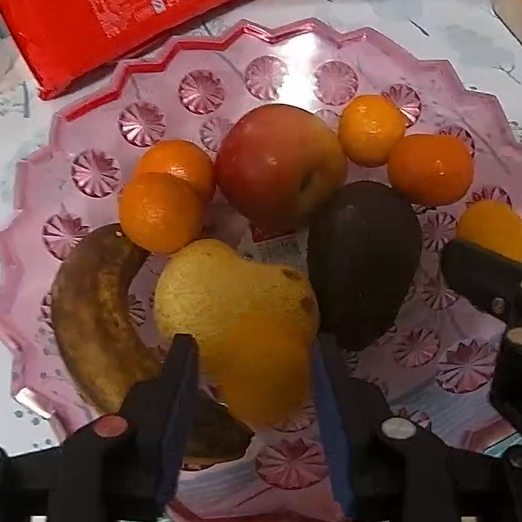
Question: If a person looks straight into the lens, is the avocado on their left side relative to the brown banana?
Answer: Yes.

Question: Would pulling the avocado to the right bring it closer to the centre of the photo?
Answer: No.

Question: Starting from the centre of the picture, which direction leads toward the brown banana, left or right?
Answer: Left.

